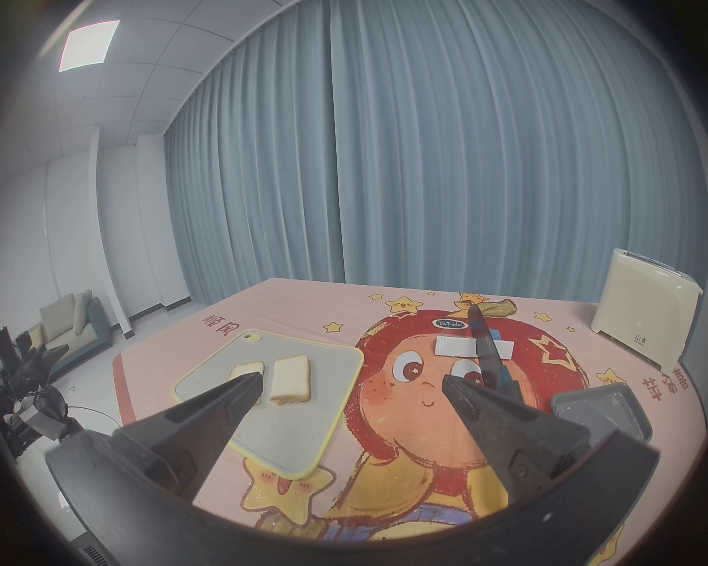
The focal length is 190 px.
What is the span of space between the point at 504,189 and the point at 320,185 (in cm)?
93.5

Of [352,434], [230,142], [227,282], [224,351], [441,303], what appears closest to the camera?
[352,434]

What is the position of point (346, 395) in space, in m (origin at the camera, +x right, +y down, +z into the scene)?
(-0.008, 0.133, 0.208)

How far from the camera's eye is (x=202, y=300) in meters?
2.288

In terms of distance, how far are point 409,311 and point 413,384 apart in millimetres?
195

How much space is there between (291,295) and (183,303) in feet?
10.742

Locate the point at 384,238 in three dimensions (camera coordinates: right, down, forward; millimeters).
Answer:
(161, -231, 967)

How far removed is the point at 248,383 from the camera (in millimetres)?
80

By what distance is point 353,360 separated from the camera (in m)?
0.266

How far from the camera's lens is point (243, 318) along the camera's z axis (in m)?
0.416

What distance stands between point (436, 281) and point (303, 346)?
0.815 metres

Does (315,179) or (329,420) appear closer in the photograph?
(329,420)

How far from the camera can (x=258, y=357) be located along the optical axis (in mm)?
282

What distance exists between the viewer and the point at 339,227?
1.067 m

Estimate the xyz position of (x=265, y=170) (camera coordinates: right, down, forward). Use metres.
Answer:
(-0.626, -0.803, 1.164)

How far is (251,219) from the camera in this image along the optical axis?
53.20 inches

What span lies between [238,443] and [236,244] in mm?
1724

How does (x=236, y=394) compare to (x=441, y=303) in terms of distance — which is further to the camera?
(x=441, y=303)

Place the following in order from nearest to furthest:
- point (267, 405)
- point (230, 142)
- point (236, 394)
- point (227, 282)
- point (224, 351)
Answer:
point (236, 394) → point (267, 405) → point (224, 351) → point (230, 142) → point (227, 282)

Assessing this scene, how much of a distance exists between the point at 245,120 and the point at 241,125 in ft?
0.167

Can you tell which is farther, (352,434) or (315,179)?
(315,179)

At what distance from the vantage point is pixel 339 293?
52.2cm

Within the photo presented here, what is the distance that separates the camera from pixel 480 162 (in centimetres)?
66.6
